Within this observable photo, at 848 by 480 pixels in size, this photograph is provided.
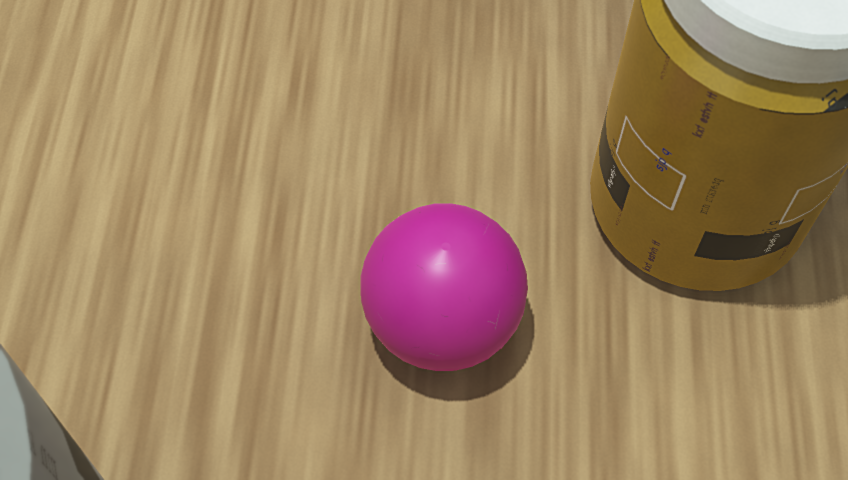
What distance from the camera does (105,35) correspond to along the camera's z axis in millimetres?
362

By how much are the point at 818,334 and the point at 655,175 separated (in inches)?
2.90

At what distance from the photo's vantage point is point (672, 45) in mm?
248

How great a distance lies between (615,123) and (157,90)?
14.4cm

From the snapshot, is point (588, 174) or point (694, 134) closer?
point (694, 134)

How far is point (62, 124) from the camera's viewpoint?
34.6 centimetres

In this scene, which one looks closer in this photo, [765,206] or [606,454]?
[765,206]

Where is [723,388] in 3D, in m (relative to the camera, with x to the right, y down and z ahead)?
(0.079, 0.039, 0.306)

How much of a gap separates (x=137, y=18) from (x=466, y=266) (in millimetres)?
155

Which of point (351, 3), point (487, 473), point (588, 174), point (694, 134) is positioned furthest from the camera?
point (351, 3)

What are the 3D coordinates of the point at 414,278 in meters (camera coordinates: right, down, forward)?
(-0.002, 0.009, 0.276)

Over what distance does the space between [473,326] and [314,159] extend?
8.8 cm

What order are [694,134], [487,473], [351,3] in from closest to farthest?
[694,134] < [487,473] < [351,3]

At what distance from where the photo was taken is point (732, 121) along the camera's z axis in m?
0.249

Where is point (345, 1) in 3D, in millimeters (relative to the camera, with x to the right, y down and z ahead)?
(-25, -76, 370)

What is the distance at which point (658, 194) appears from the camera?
285mm

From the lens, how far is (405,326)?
279 mm

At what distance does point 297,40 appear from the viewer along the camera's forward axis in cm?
36.2

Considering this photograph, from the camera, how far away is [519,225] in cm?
33.0

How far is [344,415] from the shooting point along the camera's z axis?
302 mm

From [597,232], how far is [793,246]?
0.054 metres

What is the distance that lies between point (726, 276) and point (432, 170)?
0.089 m
